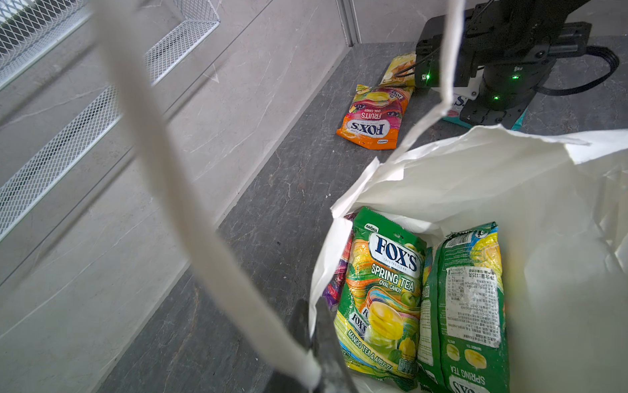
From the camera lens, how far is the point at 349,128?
48.2 cm

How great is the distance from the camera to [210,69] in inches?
17.25

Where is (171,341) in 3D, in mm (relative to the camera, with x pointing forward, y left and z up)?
(435, 271, -256)

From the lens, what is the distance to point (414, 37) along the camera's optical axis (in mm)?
623

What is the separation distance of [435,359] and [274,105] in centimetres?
55.9

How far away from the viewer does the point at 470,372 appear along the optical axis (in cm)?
18.2

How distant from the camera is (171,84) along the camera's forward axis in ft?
1.310

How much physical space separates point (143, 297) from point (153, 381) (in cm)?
15.2

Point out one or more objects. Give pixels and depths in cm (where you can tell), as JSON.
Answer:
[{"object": "purple pouch", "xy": [338, 274]}, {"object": "green-yellow pouch", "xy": [383, 295], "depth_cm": 23.4}]

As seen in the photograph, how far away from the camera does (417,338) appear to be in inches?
9.20

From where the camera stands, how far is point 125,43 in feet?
1.073

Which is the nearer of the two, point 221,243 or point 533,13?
point 533,13

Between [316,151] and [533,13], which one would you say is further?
[316,151]

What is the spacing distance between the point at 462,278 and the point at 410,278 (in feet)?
0.178

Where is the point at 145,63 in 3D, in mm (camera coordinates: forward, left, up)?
(345, 271, 199)

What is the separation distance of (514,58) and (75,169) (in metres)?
0.595

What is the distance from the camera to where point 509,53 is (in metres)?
0.219

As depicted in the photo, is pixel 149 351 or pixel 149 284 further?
pixel 149 284
